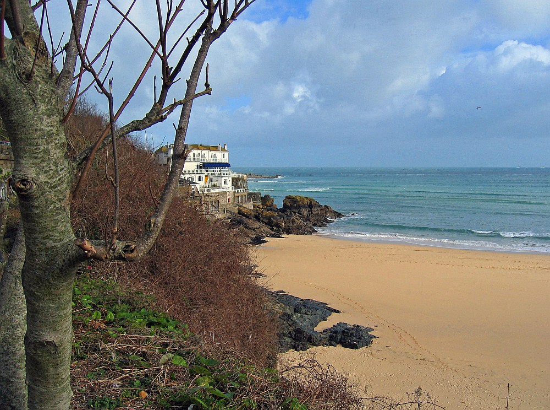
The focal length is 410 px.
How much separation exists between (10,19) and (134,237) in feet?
22.5

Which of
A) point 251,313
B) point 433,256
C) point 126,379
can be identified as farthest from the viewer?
point 433,256

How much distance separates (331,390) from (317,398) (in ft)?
0.88

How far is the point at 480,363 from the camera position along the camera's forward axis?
10.3m

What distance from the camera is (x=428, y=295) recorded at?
54.0 ft

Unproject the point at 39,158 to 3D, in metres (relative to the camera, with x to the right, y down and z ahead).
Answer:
(-1.04, -0.21, 1.82)

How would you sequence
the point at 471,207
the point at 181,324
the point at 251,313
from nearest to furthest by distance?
the point at 181,324 → the point at 251,313 → the point at 471,207

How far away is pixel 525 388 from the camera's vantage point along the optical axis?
909 centimetres

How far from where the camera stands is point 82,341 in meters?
4.88

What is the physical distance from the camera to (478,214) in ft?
147

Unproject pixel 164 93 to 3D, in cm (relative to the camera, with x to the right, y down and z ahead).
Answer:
(-60, -61, 225)

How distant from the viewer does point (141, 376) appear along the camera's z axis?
4.34 metres

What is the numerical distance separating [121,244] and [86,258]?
17 centimetres

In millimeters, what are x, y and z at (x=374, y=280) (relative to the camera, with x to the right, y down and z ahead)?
(4498, 3427, 18594)

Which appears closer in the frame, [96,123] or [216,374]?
[216,374]

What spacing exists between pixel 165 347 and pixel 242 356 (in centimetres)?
112

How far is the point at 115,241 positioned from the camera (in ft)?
6.27

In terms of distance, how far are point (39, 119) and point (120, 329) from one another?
4.11 metres

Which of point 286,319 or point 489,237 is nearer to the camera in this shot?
point 286,319

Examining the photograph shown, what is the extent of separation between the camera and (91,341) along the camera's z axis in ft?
16.0

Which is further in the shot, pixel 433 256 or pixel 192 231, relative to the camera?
pixel 433 256

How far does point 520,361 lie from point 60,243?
11.9 meters

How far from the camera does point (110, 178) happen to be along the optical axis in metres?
2.02
